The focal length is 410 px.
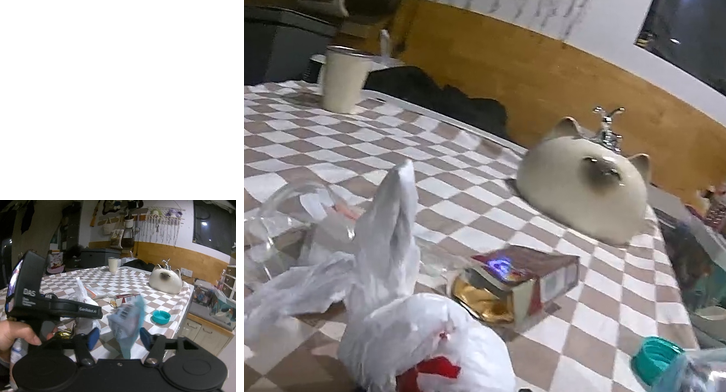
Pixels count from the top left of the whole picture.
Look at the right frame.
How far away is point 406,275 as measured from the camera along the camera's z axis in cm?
13.5

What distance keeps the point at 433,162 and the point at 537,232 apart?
0.17 metres

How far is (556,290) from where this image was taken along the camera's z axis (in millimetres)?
267

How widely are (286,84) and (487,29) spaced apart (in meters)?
0.95

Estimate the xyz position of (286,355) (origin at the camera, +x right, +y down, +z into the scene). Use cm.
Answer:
(-8.9, 6.8, 15.8)

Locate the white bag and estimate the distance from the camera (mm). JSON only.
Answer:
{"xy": [443, 359], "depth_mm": 117}

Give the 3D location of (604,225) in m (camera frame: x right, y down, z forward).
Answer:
(0.148, 0.031, 0.493)

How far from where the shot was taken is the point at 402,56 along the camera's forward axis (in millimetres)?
1563

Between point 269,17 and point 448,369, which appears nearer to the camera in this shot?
point 448,369

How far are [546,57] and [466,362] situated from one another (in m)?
1.48

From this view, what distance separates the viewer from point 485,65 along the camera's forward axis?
1.51m

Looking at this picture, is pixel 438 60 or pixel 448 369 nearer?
pixel 448 369

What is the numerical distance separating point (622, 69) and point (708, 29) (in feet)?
1.39

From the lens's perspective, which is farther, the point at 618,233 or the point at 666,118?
the point at 666,118

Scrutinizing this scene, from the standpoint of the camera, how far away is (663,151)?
1414 mm

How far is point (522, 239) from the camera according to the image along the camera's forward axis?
38.8cm

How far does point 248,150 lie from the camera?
14.56 inches

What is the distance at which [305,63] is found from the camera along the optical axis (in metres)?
1.48
